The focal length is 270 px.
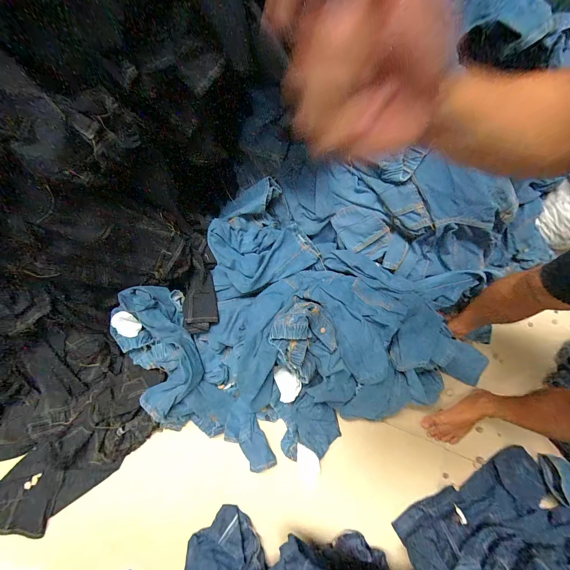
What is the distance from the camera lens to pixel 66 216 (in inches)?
24.74

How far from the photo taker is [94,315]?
82.6 centimetres

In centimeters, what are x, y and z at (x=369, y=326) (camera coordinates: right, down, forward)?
(21.2, 10.5, 68.8)

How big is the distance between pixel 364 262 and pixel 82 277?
2.523ft

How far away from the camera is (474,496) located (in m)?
0.791

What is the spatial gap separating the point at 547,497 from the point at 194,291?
3.969ft

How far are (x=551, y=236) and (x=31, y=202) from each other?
1613 millimetres

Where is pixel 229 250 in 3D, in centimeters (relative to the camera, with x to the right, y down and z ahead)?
(-15.0, -9.3, 73.7)

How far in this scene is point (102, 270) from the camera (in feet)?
2.468

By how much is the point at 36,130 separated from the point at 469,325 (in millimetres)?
1155

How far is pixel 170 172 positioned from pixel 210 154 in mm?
107

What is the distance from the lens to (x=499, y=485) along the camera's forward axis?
32.12 inches

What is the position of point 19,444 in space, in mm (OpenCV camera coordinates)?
(-813, 489, 836)

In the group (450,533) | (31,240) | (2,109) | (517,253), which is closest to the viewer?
(2,109)

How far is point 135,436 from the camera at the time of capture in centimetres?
84.2

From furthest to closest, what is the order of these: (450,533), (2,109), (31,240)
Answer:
(450,533)
(31,240)
(2,109)

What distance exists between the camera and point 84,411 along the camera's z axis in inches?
33.42

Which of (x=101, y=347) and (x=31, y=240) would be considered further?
(x=101, y=347)

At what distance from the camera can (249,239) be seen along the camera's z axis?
2.375ft

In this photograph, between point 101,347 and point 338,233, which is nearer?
point 338,233

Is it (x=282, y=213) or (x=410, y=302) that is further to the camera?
(x=282, y=213)

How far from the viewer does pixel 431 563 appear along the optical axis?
687mm

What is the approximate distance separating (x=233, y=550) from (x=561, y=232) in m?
1.497
